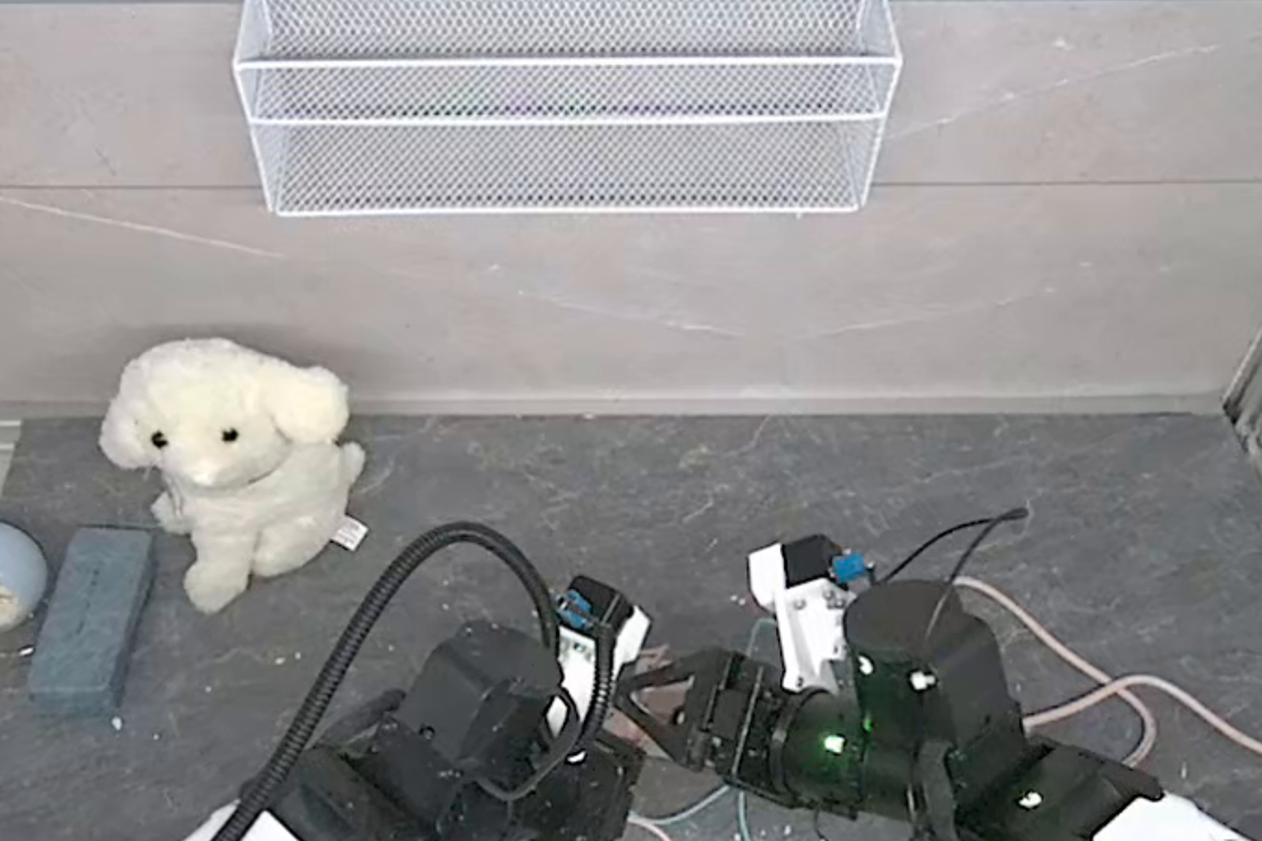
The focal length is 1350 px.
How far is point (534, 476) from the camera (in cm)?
118.8
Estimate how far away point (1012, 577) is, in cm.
111.7
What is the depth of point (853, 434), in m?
1.22
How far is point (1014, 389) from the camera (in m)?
1.26
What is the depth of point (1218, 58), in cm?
100.5
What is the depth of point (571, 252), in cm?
114.3
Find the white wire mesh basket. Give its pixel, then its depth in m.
(443, 112), 0.956 m
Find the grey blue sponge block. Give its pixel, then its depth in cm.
(100, 589), 106.7 cm
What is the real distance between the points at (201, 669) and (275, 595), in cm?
8.6
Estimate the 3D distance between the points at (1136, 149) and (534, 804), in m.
0.75
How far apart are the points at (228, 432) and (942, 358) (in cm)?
65.2
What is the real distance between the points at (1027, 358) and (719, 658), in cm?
65.8
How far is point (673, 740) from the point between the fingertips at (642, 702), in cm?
7.9
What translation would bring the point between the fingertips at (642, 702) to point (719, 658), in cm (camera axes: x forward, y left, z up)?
-8.2, -3.5, 3.4
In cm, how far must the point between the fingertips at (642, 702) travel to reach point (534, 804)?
13.4
